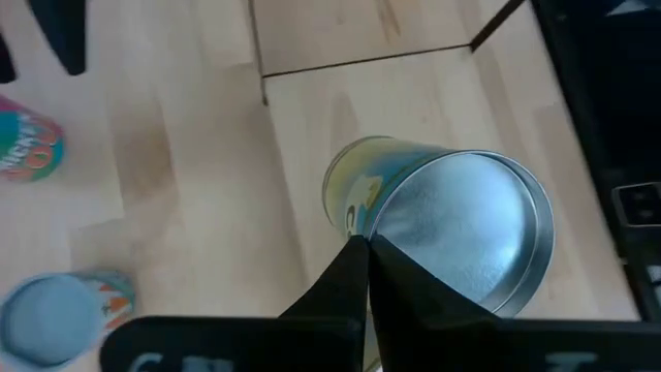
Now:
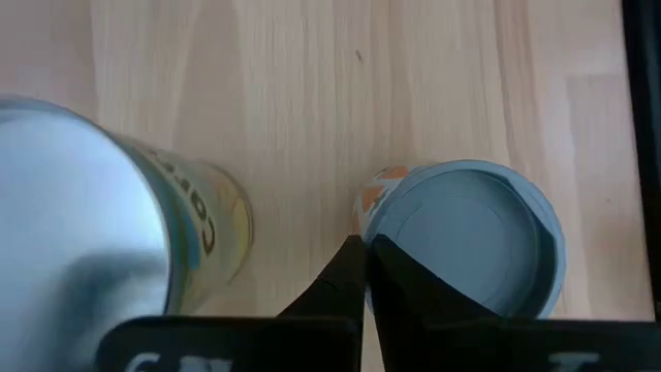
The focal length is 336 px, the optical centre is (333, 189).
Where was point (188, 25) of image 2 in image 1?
[328, 115]
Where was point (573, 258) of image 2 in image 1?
[561, 221]
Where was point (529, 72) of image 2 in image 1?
[510, 111]
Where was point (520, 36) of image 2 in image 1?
[500, 90]
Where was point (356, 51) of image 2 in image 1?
[423, 117]
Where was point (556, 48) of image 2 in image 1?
[522, 94]
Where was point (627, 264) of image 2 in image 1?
[593, 219]
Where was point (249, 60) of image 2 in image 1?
[366, 131]
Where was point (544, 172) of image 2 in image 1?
[532, 170]
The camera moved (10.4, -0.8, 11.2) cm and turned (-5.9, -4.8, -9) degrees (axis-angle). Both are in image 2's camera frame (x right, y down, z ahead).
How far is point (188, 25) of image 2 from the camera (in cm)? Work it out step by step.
Match in image 1: (328, 115)
Lens distortion: small
Corrected for the turn = (328, 115) rotated by (5.9, 4.8, 9) degrees = (371, 80)
Shift in x = 371 - 188 = 183 px
Pixels from centre = 371 - 333 = 38 px
Depth = (focal length · move right - pixels from centre · move ahead) / shift = (336 · 10.4 - 38 · 11.2) / 183 = (3494.4 - 425.6) / 183 = 3068.8 / 183 = 16.8 cm
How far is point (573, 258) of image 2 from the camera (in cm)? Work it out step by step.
Match in image 1: (561, 221)
Lens distortion: small
Corrected for the turn = (561, 221) rotated by (5.9, 4.8, 9) degrees = (596, 227)
Shift in y = 227 - 258 = -31 px
Pixels from centre = 227 - 189 = 38 px
Depth = (focal length · move down - pixels from centre · move ahead) / shift = (336 · (-0.8) - 38 · 11.2) / (-31) = (-268.8 - 425.6) / (-31) = -694.4 / (-31) = 22.4 cm
